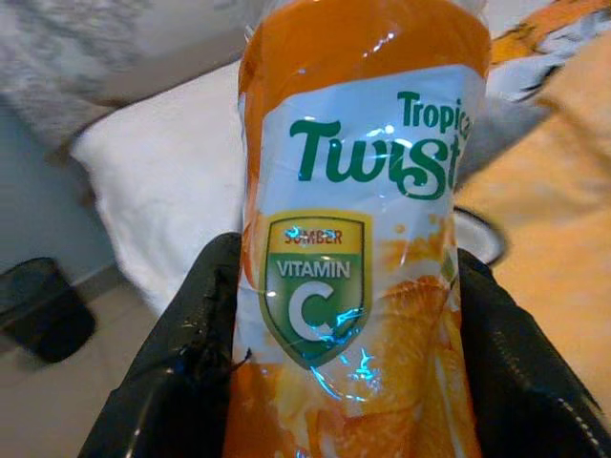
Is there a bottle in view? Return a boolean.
True
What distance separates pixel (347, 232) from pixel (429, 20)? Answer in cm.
3.7
